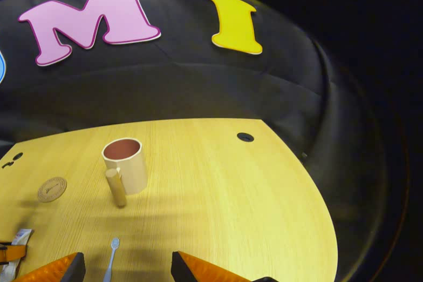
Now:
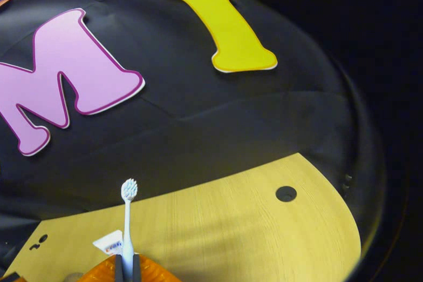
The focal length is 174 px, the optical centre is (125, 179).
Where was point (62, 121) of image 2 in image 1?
[87, 44]
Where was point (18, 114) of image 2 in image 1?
[51, 34]
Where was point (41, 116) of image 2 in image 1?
[71, 38]
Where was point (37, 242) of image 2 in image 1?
[11, 160]
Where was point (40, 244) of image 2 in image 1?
[14, 161]
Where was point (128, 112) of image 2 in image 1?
[141, 49]
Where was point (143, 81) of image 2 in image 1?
[159, 34]
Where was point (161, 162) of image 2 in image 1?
[150, 92]
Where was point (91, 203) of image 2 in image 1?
[76, 122]
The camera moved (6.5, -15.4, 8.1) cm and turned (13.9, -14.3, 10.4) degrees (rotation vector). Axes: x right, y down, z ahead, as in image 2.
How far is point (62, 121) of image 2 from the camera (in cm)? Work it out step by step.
In image 1: (87, 44)
Lens distortion: too large to triangulate
Depth ~ 34.0 cm
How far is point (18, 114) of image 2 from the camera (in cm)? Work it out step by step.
In image 1: (51, 34)
Lens distortion: too large to triangulate
Depth ~ 32.4 cm
